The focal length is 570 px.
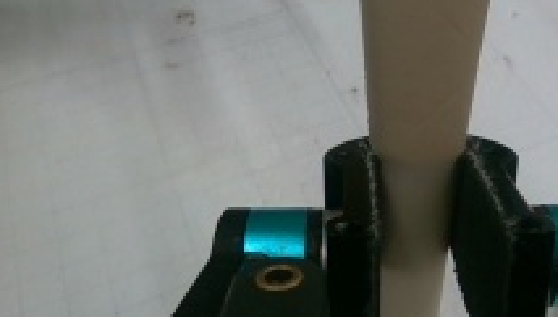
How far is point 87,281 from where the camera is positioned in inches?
13.01

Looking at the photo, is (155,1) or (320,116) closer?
(320,116)

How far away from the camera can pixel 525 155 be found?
35.2cm

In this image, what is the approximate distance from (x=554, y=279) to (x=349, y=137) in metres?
0.309

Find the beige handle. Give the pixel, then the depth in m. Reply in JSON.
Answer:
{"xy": [417, 87], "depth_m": 0.084}

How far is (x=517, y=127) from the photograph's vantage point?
0.366 metres

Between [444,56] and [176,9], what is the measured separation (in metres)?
0.418

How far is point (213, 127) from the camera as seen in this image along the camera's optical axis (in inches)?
15.45

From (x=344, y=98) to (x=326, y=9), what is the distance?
99 mm

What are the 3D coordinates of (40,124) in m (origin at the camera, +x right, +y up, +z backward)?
(-0.158, 0.023, -0.407)

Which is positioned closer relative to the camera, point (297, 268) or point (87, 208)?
point (297, 268)

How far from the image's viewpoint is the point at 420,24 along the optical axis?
7.8cm

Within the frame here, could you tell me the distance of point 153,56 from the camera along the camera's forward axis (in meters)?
0.440

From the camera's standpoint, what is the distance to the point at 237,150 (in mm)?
378

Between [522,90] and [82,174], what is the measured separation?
0.301 metres

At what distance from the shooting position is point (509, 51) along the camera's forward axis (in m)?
0.412

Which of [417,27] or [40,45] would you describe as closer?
[417,27]

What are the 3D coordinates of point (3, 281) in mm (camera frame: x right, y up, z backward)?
(-151, -69, -336)
